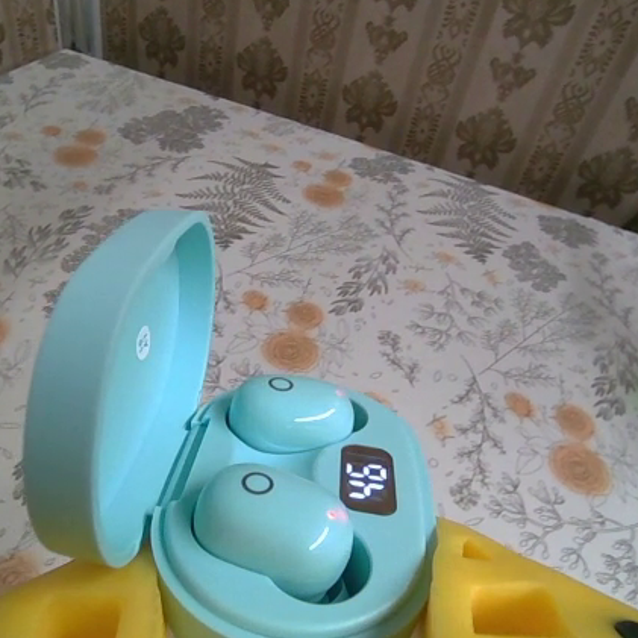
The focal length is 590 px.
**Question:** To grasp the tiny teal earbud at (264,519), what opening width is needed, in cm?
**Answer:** 1.3 centimeters

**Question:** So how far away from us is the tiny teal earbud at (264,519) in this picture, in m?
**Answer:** 0.073 meters

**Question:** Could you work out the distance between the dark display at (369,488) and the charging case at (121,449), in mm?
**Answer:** 37 millimeters

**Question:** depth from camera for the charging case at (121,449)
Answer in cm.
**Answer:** 8.4 centimeters

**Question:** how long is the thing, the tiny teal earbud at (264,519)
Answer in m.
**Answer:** 0.021 meters

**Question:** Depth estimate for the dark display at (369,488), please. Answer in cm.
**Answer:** 8.8 centimeters

